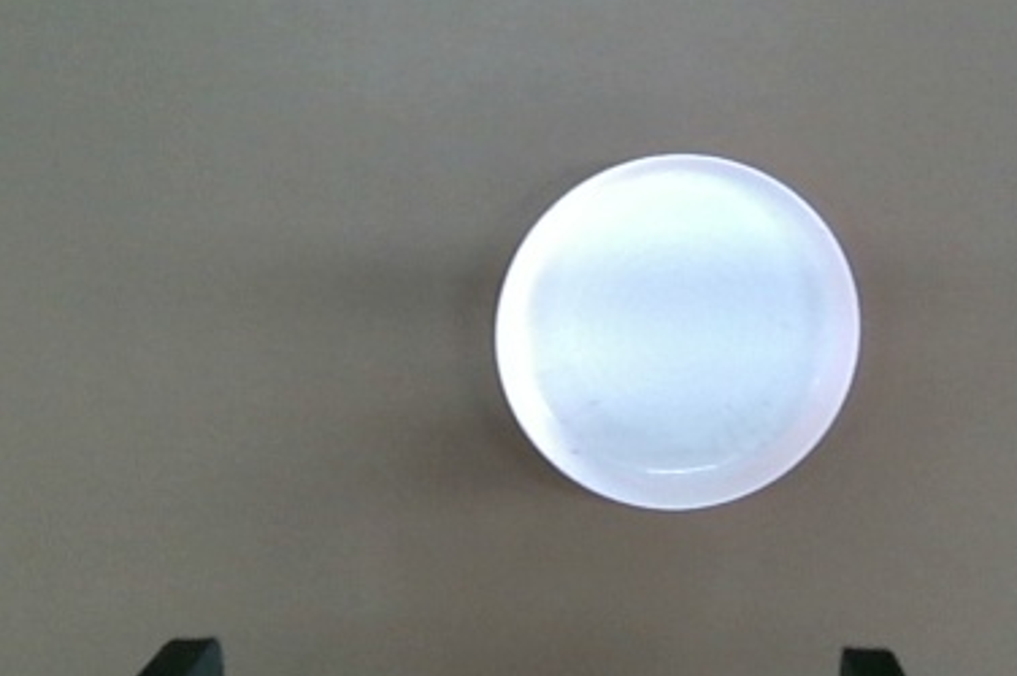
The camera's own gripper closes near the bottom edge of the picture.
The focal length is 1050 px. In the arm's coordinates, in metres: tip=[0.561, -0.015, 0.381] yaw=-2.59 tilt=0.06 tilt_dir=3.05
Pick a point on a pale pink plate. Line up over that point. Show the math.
Pale pink plate: at (677, 331)
Spot straight below the gripper: (545, 295)
Error right in the picture ~ 0.068 m
Error up in the picture ~ -0.021 m
Picture right, in the arm's axes = (cos(yaw), sin(yaw)) = (cos(-2.59), sin(-2.59)) = (-0.852, -0.524)
Picture up, in the arm's axes = (-sin(yaw), cos(yaw)) = (0.524, -0.852)
Move = error right * picture right + error up * picture up = 0.068 * (-0.852, -0.524) + (-0.021) * (0.524, -0.852) = (-0.069, -0.018) m
New position = tip + move = (0.561, -0.015) + (-0.069, -0.018) = (0.492, -0.033) m
Distance to move = sqrt((-0.069)**2 + (-0.018)**2) = 0.071 m
Lined up to begin with (within 0.02 m)? 0.071 >= 0.02, so no
